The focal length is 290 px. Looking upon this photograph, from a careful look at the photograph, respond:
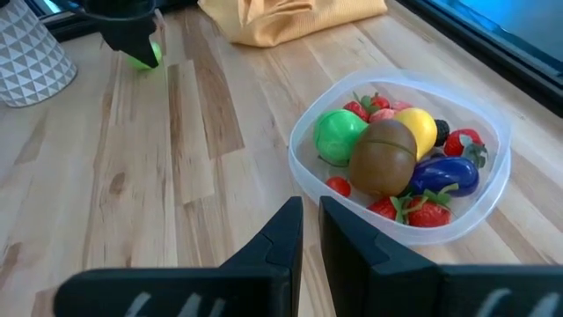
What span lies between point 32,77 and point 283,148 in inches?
16.54

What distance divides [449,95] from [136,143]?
37.1 cm

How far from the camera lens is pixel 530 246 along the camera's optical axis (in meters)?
0.226

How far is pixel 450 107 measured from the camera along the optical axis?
0.290 metres

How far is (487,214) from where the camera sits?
0.244m

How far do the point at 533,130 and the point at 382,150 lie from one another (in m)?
0.196

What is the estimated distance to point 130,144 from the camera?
1.216ft

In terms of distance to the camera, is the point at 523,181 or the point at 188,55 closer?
the point at 523,181

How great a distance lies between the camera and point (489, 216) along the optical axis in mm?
245

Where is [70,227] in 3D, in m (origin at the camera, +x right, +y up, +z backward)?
(-0.232, -0.071, -0.304)

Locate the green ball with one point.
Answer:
(156, 51)

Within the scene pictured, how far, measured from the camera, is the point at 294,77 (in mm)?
406

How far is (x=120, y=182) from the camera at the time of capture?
0.332 meters

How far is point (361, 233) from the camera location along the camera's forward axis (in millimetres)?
75

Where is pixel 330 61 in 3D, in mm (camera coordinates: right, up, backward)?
(62, 144, -415)

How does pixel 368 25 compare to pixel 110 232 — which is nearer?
pixel 110 232

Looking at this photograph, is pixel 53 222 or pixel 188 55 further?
pixel 188 55

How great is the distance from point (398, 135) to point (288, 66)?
0.248m
